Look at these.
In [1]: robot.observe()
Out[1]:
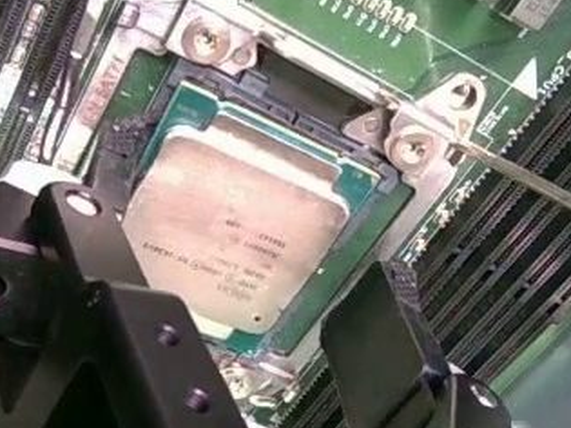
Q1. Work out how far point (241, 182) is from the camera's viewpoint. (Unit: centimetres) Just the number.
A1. 14.3

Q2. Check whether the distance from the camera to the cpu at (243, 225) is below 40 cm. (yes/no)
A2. yes

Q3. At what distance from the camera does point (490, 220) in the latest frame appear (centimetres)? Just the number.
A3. 16.2

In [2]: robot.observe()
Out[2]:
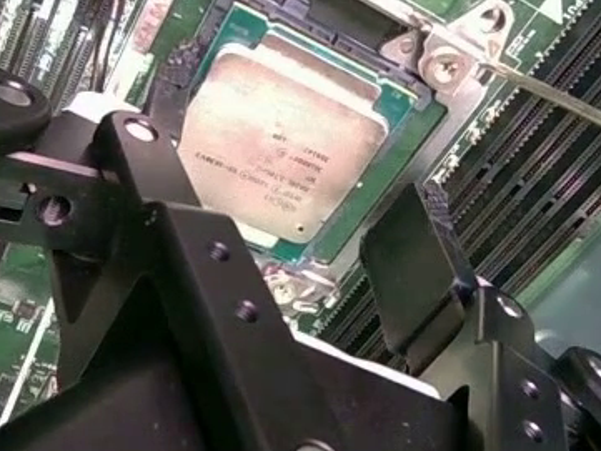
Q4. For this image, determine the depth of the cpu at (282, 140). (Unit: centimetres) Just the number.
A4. 14.4

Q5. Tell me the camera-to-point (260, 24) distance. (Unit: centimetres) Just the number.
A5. 13.0

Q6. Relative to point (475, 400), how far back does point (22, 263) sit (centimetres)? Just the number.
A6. 7.4

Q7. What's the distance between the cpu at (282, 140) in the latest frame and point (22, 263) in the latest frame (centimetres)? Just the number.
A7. 8.0

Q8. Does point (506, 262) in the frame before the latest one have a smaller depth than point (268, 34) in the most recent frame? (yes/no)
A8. no

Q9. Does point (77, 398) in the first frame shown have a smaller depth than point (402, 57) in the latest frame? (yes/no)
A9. yes

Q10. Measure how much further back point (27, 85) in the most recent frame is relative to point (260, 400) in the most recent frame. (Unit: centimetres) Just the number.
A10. 3.4

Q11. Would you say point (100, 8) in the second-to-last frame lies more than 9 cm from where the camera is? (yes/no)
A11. yes

